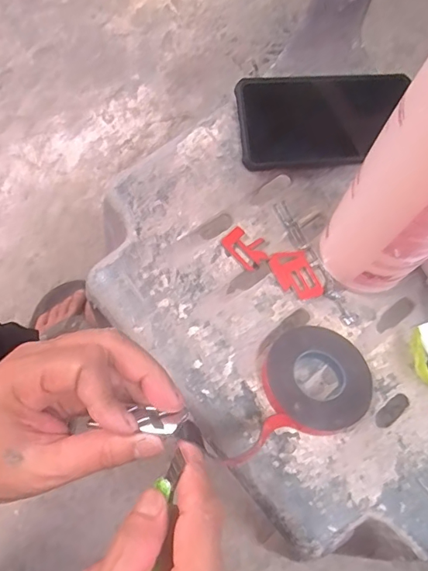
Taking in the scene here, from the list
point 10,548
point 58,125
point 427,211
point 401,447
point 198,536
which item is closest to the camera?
point 198,536

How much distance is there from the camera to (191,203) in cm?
40.3

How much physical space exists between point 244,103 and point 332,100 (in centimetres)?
8.2

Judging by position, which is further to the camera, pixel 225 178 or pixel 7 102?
pixel 7 102

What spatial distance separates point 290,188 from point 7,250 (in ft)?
1.78

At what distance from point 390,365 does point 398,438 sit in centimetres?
6.0

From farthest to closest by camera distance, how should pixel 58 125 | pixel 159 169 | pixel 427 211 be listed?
pixel 58 125, pixel 159 169, pixel 427 211

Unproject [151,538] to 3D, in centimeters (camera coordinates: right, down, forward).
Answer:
(-3.1, 12.4, 23.4)

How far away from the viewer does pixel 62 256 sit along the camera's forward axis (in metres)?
0.80

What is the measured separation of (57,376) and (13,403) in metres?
0.03

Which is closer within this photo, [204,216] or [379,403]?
[379,403]

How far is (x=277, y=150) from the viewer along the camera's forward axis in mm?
425

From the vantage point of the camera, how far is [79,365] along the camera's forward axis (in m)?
0.24

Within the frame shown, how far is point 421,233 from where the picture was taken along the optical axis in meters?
0.30

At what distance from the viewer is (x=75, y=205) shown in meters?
0.82

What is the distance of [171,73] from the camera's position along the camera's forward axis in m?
0.93

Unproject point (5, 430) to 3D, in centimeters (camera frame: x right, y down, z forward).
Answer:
(-10.7, 7.5, 24.5)

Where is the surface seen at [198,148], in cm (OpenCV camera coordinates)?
(-1.3, -12.0, 41.6)

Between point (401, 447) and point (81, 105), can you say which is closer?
point (401, 447)

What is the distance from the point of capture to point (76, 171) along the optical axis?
0.85 meters

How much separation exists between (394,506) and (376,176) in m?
0.23

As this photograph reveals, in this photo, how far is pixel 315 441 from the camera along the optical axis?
1.134 ft

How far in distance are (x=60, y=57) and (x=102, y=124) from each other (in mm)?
176
